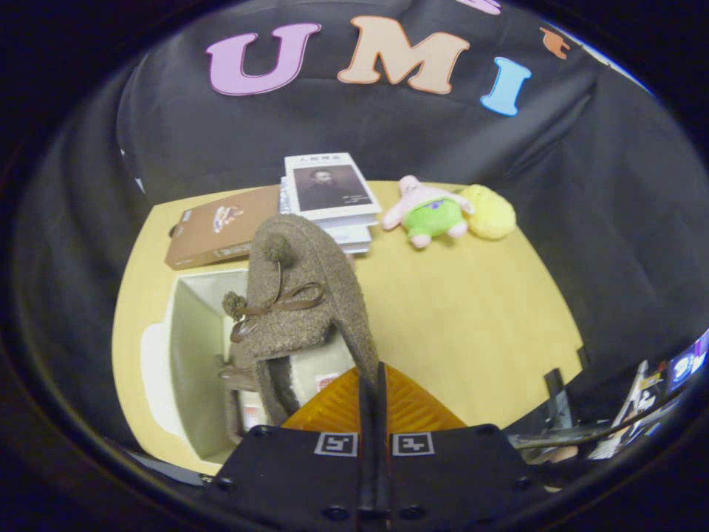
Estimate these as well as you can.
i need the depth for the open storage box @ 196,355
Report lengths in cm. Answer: 25.4 centimeters
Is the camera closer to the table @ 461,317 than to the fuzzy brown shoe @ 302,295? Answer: no
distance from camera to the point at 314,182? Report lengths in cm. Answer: 49.2 centimeters
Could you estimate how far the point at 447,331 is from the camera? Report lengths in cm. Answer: 42.3 centimeters
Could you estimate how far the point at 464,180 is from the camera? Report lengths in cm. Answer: 86.3 centimeters
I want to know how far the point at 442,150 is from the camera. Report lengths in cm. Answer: 74.0 centimeters
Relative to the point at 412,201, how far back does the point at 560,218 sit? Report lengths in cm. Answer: 26.3 centimeters
